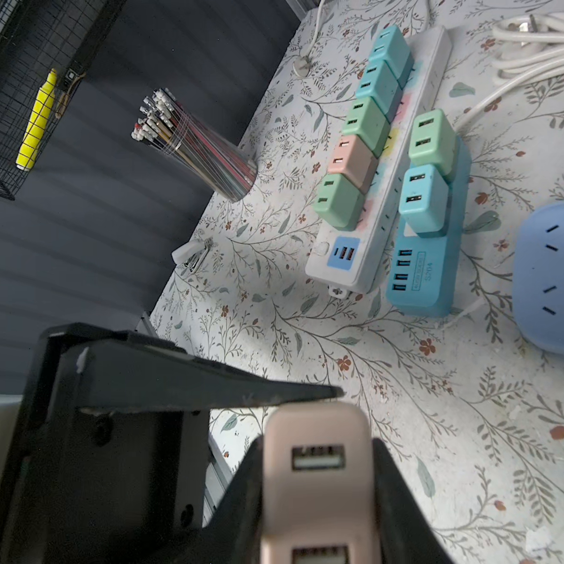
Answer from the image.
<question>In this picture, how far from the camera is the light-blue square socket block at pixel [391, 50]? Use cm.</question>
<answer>Approximately 34 cm</answer>
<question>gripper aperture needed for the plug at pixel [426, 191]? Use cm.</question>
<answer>Approximately 4 cm</answer>
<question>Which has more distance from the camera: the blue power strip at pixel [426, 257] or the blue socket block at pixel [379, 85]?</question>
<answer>The blue socket block</answer>
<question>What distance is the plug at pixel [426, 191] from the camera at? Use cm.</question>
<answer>Approximately 24 cm</answer>
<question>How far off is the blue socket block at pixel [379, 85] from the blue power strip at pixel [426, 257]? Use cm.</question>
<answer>Approximately 18 cm</answer>
